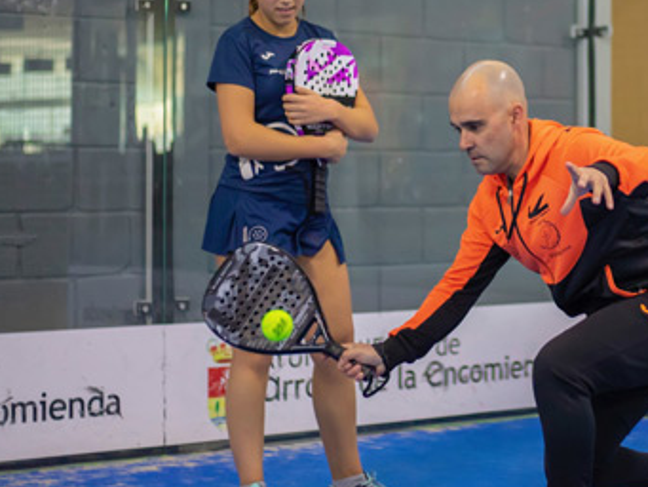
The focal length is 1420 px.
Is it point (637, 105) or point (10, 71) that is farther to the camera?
point (637, 105)

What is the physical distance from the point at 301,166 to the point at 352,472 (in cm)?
88

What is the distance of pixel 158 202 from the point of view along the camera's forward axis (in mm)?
5193

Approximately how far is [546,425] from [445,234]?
8.64 ft

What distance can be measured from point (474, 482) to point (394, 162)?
164cm

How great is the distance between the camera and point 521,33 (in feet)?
19.9

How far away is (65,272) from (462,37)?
6.44ft

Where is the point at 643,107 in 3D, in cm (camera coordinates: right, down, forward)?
(156, -67, 690)

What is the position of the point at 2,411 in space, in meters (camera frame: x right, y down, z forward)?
(-1.06, 0.56, 4.76)

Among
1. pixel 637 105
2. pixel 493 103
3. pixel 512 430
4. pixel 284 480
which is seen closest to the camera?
pixel 493 103

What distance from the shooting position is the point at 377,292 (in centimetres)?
574

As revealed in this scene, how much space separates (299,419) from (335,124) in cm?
175

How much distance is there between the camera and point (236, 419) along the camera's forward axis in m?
3.88

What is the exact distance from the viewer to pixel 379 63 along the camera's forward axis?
5.73 meters

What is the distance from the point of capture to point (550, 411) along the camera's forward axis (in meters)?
3.29

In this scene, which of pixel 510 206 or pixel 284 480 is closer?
pixel 510 206

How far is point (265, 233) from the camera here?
12.6 feet

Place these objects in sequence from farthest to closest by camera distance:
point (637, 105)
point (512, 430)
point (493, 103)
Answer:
point (637, 105) → point (512, 430) → point (493, 103)

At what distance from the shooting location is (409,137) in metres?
5.82

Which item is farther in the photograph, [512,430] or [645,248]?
[512,430]

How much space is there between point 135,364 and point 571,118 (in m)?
2.31

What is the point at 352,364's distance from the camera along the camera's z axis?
10.7 feet

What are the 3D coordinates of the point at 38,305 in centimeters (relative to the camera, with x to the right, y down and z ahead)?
(-99, 22, 501)
